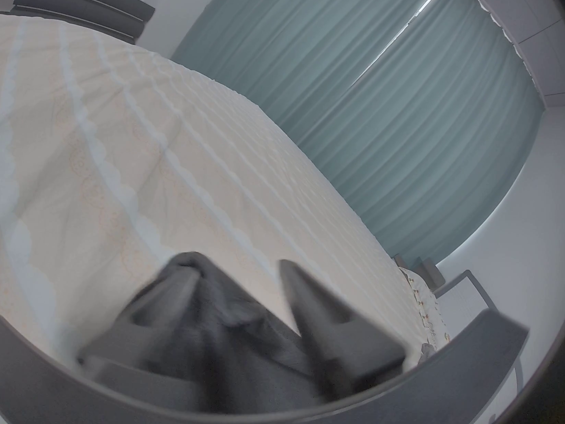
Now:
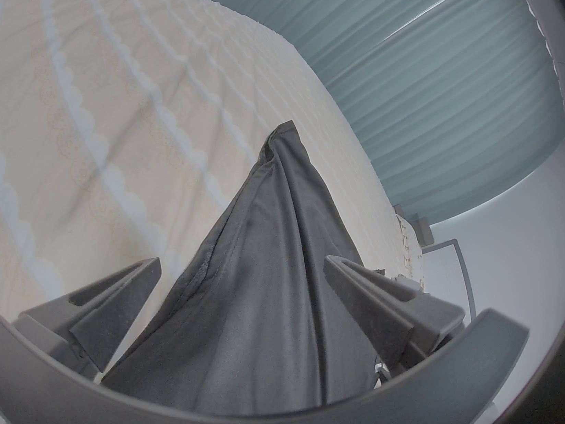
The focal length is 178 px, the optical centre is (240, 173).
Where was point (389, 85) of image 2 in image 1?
[364, 131]
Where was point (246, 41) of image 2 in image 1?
[184, 93]
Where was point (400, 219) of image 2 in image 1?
[405, 272]
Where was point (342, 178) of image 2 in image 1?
[341, 274]
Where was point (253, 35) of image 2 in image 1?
[201, 89]
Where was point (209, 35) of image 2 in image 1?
[108, 80]
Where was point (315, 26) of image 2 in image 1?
[280, 84]
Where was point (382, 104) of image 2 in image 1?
[360, 152]
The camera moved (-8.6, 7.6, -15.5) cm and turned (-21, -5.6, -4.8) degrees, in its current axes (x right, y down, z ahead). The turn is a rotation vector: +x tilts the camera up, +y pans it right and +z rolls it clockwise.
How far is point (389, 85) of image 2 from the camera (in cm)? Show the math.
Same point in image 1: (364, 131)
Lens distortion: too large to triangulate
Estimated depth ≈ 100.9 cm
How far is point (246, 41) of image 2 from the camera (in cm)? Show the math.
Same point in image 1: (184, 93)
Lens distortion: too large to triangulate
Estimated depth ≈ 42.7 cm
